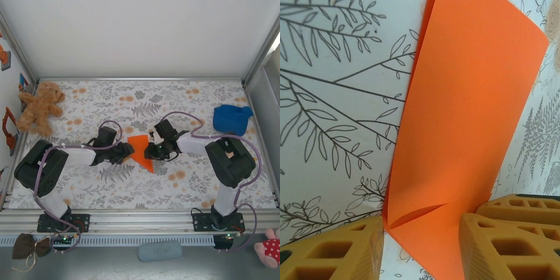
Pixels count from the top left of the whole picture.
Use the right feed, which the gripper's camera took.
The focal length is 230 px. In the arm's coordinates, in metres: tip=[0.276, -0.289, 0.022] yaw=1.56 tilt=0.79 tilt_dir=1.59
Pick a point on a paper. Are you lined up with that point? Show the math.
Paper: at (466, 117)
Going straight down, the gripper lands at: (402, 211)
Error right in the picture ≈ 0.043 m
Error up in the picture ≈ 0.033 m
Picture right, in the arm's axes = (cos(yaw), sin(yaw)) = (cos(1.56), sin(1.56)) = (0.011, 1.000)
Picture up, in the arm's axes = (-sin(yaw), cos(yaw)) = (-1.000, 0.011)
Move = error right · picture right + error up · picture up = 0.043 · (0.011, 1.000) + 0.033 · (-1.000, 0.011) = (-0.033, 0.043) m
Target = tip + move = (0.276, -0.289) + (-0.033, 0.043) = (0.243, -0.246) m
Distance to move = √((-0.033)² + 0.043²) = 0.054 m
Lined up (within 0.02 m)? 0.054 ≥ 0.02, so no
